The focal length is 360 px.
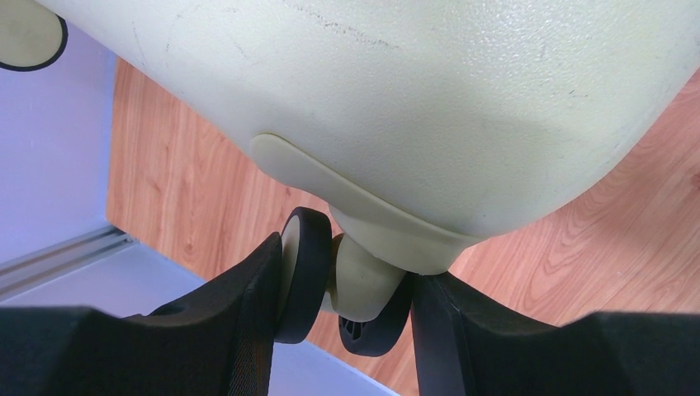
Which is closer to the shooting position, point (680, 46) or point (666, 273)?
point (680, 46)

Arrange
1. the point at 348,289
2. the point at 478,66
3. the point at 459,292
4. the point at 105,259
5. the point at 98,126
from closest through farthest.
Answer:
the point at 478,66
the point at 459,292
the point at 348,289
the point at 98,126
the point at 105,259

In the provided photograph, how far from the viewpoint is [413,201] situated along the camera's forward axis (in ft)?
0.287

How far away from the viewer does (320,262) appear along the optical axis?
0.386 ft

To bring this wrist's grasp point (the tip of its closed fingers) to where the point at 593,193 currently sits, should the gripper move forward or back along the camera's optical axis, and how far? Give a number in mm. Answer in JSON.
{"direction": "forward", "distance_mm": 146}

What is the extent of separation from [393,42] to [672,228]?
33.0cm

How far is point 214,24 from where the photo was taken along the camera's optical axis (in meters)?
0.079

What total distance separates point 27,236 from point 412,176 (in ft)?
1.792

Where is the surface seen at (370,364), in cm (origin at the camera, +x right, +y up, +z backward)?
(1.7, -19.6, -42.8)

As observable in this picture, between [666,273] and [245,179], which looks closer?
[666,273]

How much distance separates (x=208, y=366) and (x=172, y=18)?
3.06 inches

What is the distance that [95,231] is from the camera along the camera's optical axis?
1.700ft

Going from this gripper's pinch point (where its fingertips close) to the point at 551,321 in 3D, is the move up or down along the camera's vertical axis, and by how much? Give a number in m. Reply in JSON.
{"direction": "down", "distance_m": 0.096}

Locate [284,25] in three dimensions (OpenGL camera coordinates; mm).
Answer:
(-15, 37, -74)

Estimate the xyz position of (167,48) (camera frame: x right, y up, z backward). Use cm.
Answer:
(-4.7, 3.8, -8.8)

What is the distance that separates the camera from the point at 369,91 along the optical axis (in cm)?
7.6

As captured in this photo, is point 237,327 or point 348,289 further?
point 348,289

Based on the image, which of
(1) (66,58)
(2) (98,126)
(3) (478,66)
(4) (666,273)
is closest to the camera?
(3) (478,66)

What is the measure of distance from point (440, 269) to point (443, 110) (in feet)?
0.178

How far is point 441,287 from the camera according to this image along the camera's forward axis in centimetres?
9.8

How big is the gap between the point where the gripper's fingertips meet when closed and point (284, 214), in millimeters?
271

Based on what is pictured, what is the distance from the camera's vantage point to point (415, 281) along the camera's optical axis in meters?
0.126

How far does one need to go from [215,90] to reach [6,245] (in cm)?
50.4

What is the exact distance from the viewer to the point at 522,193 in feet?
0.275

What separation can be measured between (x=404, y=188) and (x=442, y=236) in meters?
0.020

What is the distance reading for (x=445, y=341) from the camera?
0.295 feet

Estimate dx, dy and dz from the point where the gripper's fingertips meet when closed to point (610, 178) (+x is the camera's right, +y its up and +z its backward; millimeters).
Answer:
(208, 37, -139)
